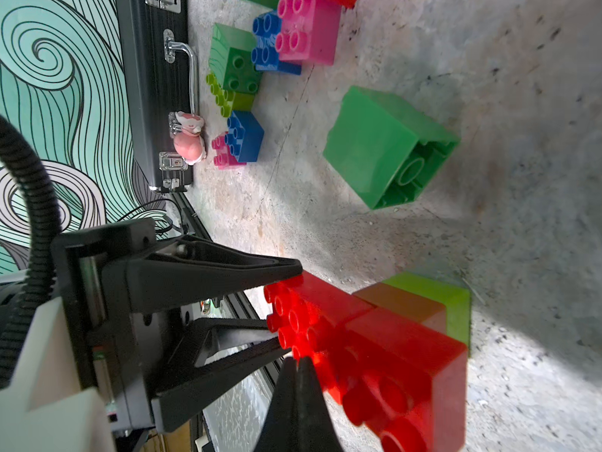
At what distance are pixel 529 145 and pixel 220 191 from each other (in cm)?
30.4

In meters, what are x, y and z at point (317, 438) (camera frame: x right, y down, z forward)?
(0.004, 0.047, 0.061)

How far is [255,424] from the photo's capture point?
34.8 centimetres

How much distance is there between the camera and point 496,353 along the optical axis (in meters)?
0.107

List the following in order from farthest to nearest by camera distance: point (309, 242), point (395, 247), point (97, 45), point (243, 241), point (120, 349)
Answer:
point (97, 45), point (243, 241), point (309, 242), point (395, 247), point (120, 349)

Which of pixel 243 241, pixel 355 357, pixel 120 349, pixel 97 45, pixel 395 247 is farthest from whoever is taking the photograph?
pixel 97 45

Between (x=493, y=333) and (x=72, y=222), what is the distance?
30.76 inches

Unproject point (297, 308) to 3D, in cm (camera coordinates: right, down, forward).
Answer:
(-0.1, 3.5, 11.7)

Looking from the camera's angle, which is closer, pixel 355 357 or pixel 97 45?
pixel 355 357

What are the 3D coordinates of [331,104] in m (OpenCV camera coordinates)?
(0.018, -0.070, 0.158)

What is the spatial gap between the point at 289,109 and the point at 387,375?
0.557ft

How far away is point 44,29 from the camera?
434 millimetres

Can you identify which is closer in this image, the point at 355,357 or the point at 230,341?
the point at 355,357

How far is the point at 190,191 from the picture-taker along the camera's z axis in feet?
1.473

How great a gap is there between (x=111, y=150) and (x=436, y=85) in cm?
67.7

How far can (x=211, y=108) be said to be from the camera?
323mm

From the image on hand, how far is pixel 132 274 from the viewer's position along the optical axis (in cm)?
10.7

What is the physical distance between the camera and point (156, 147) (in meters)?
0.377

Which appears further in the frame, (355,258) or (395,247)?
(355,258)

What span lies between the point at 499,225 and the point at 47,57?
0.706 meters

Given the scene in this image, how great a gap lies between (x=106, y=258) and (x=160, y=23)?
0.343 m

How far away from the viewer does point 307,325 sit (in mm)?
113

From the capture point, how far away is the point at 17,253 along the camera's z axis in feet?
1.785
